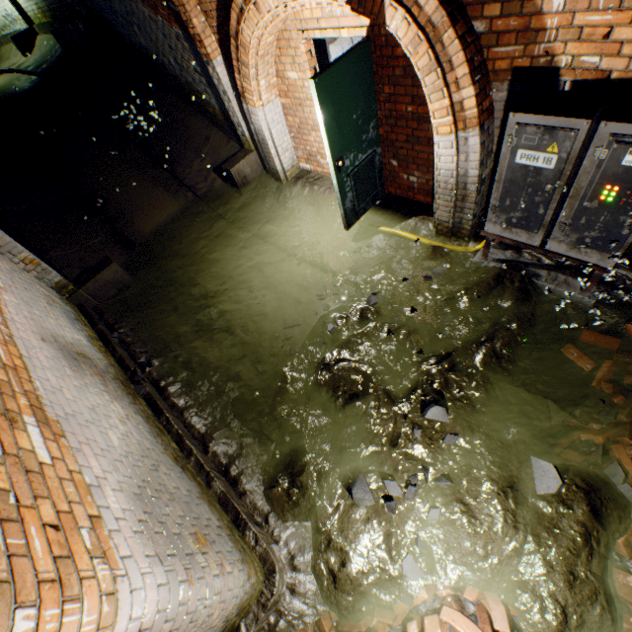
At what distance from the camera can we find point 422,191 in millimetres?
4777

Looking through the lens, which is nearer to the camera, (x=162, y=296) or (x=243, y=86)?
(x=243, y=86)

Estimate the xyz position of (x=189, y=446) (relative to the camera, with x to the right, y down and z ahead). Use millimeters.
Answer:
(-1370, 1413, 3412)

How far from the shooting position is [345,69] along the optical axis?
3588 millimetres

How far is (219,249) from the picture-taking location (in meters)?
6.40

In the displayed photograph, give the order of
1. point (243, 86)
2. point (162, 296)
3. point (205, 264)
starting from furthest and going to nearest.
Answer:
point (205, 264), point (162, 296), point (243, 86)

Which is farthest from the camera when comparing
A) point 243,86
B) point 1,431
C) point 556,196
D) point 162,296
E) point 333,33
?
point 162,296

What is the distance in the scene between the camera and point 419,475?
2.95m

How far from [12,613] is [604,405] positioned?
172 inches

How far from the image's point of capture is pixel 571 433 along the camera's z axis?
10.3 ft

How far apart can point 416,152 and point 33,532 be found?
5.06 meters

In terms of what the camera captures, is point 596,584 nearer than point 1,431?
No

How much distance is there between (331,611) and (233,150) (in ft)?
25.2

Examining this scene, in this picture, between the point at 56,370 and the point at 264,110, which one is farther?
the point at 264,110

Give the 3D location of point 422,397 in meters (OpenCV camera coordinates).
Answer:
(1.10, 0.84, 3.28)

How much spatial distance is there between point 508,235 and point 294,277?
10.3 feet

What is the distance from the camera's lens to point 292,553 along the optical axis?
9.31ft

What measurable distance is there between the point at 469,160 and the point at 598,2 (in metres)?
1.37

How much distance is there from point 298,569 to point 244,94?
21.1ft

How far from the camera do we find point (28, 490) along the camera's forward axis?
1.38 metres

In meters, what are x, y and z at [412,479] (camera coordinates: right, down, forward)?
(0.88, 1.50, 2.89)

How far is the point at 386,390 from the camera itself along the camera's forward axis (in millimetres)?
3479

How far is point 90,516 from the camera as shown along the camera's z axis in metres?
1.55
